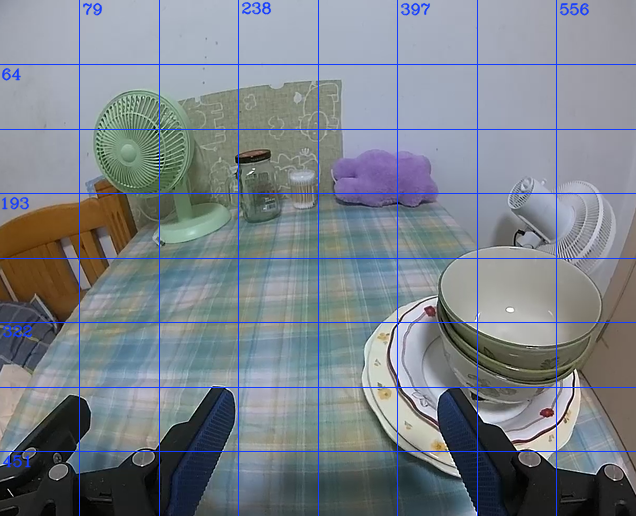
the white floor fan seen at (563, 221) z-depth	575 millimetres
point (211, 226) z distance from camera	634 millimetres
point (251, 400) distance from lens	278 millimetres
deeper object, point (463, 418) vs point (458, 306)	Point (458, 306)
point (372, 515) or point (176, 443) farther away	Point (372, 515)
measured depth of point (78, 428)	98 millimetres
